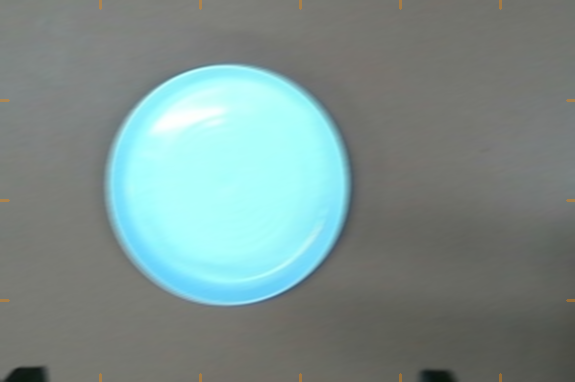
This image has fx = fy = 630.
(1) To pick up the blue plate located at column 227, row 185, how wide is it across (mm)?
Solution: Something like 187 mm.
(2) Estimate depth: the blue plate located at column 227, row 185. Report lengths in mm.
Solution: Maybe 499 mm.
